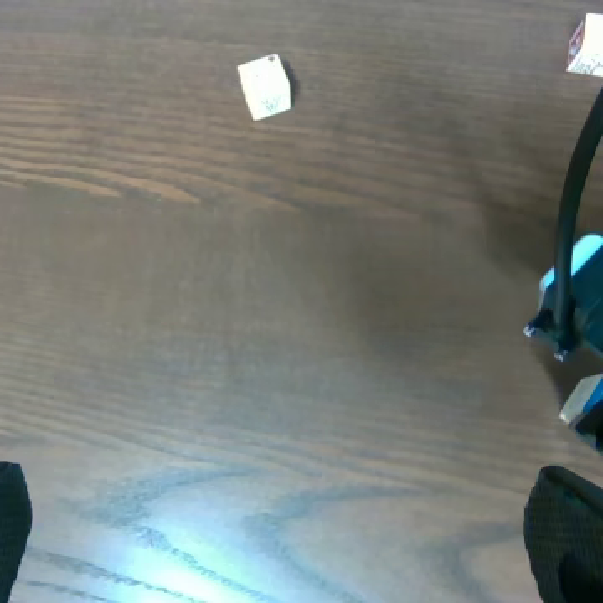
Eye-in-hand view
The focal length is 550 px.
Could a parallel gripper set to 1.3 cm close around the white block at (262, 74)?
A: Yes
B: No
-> B
